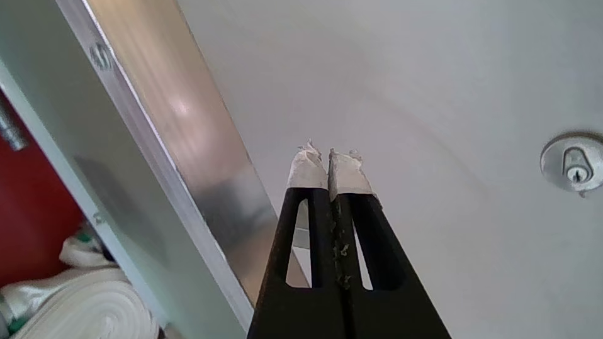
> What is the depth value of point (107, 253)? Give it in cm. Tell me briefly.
The z-distance from the camera to point (107, 253) is 70.6 cm.
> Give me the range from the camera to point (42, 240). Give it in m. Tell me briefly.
The range from the camera to point (42, 240) is 0.702 m.
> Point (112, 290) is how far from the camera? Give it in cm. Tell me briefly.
Looking through the camera, point (112, 290) is about 67.6 cm away.
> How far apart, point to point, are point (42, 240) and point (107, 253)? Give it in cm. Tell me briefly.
Point (107, 253) lies at a distance from point (42, 240) of about 11.6 cm.
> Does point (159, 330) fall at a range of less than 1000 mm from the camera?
Yes.
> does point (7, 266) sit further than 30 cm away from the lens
Yes.
